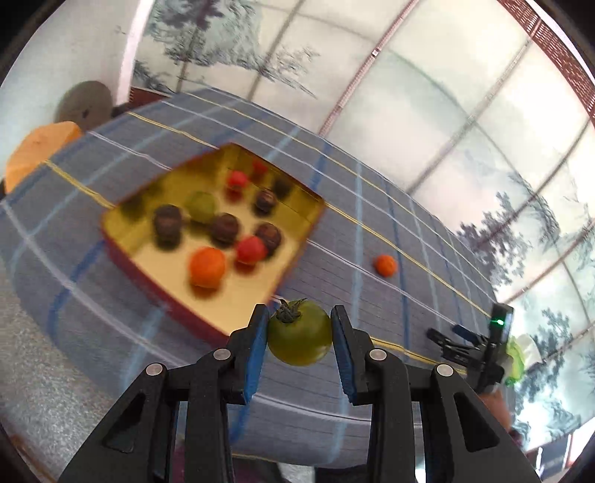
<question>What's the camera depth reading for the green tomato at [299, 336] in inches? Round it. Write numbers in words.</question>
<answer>four inches</answer>
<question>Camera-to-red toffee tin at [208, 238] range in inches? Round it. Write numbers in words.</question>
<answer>ten inches</answer>
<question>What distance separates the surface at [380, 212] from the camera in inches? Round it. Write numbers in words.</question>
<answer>twenty inches</answer>
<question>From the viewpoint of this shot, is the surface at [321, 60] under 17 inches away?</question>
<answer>no</answer>
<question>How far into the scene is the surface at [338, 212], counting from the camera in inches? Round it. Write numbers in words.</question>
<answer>sixteen inches</answer>
